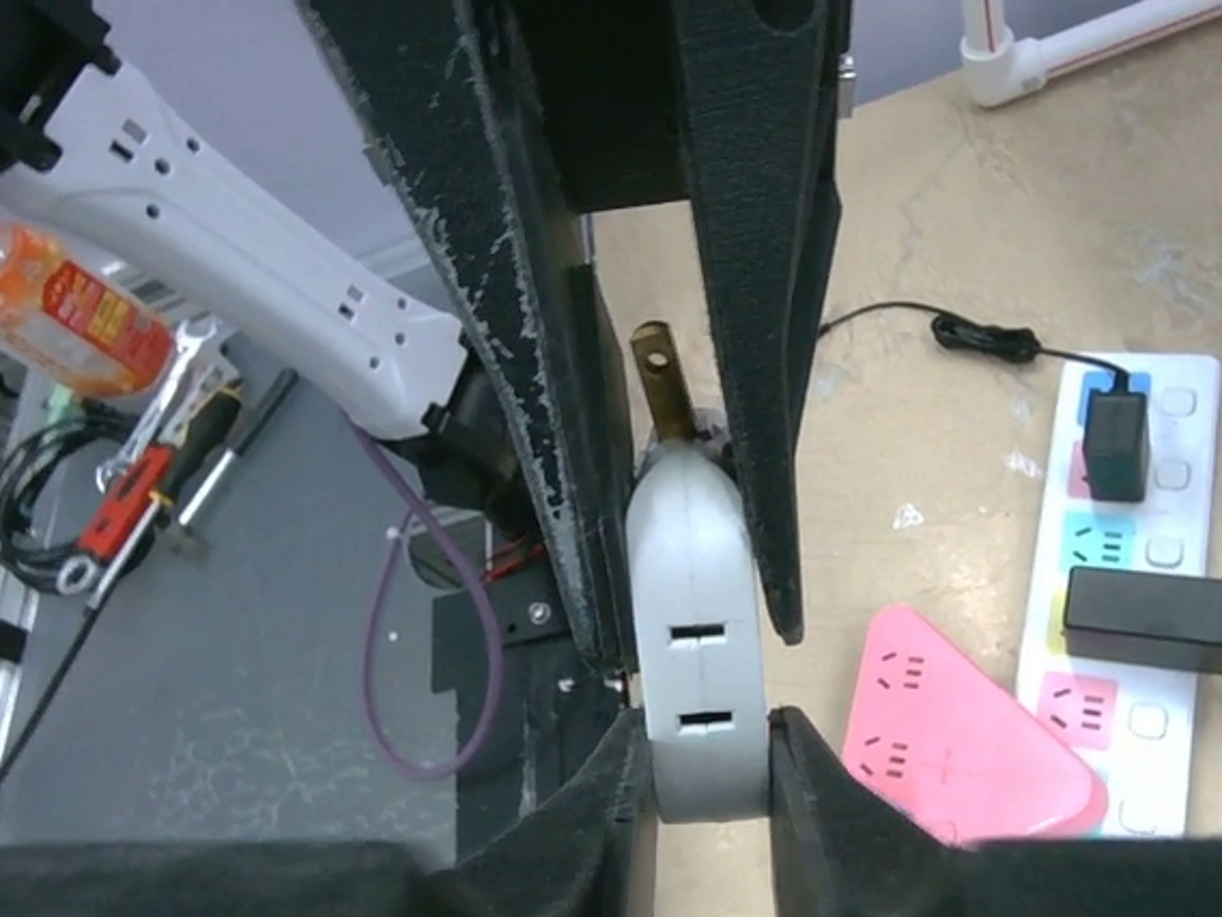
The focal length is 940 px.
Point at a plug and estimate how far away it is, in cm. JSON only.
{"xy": [1113, 446], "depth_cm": 42.9}
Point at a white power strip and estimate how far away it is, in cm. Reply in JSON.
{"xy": [1113, 709], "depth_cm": 43.1}
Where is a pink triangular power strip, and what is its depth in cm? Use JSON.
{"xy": [949, 752], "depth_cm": 42.1}
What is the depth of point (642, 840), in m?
0.100
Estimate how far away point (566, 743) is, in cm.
54.5
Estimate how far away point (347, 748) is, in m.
0.592
